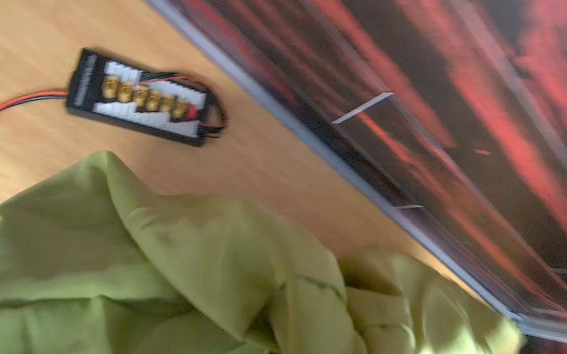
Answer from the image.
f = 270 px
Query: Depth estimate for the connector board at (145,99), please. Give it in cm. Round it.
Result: 32 cm.
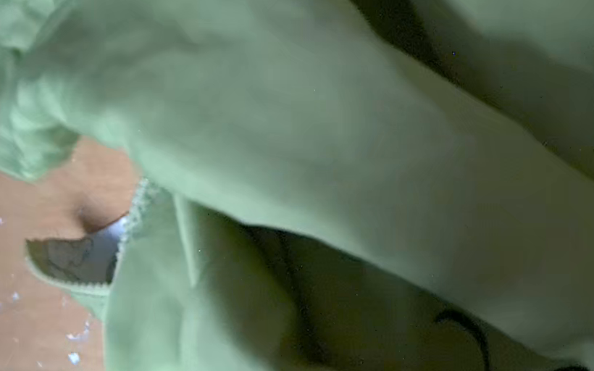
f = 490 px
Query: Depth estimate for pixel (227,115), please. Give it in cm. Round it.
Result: 11 cm.
